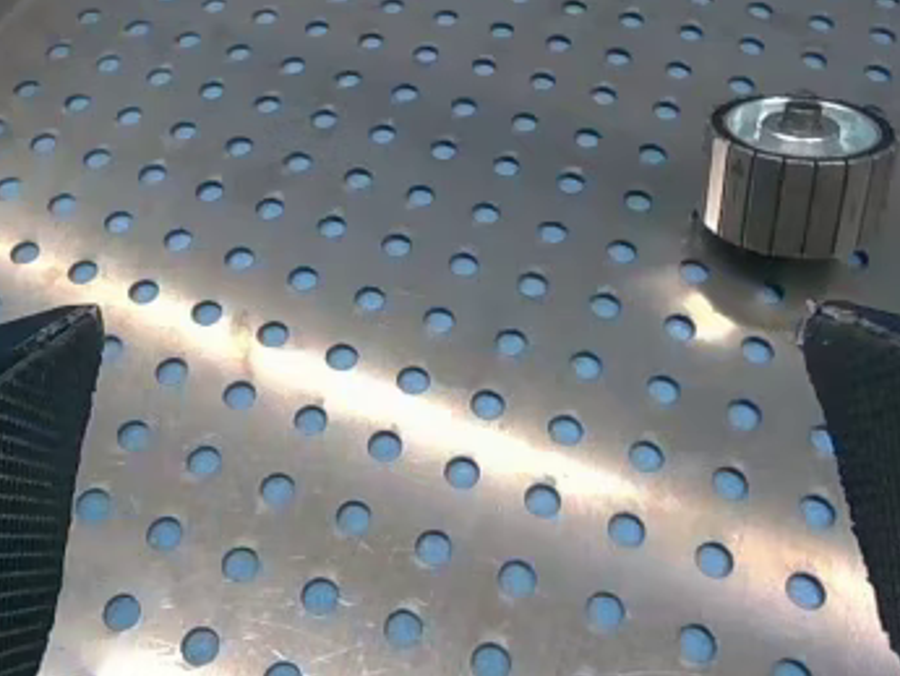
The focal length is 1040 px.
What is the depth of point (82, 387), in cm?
9.7
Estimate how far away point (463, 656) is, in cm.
18.9
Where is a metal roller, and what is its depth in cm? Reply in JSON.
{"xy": [796, 163], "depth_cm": 22.0}
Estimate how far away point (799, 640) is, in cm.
18.7
